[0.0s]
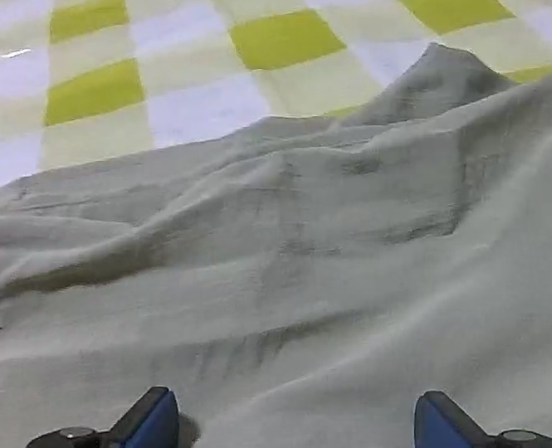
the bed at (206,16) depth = 0.37 meters
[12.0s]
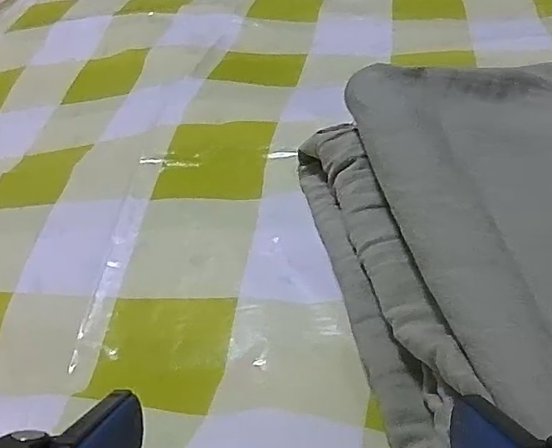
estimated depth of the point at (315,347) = 0.22 meters
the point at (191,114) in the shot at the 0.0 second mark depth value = 0.29 meters
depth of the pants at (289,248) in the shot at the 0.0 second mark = 0.18 meters
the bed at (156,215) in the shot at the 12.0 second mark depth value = 0.29 meters
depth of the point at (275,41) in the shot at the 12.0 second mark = 0.42 meters
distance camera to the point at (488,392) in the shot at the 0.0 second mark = 0.15 meters
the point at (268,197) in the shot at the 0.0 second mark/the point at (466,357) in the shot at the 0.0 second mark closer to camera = The point at (466,357) in the shot at the 0.0 second mark
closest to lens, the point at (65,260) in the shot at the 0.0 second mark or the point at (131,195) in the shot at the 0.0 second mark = The point at (65,260) in the shot at the 0.0 second mark
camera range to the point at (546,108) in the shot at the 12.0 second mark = 0.25 meters
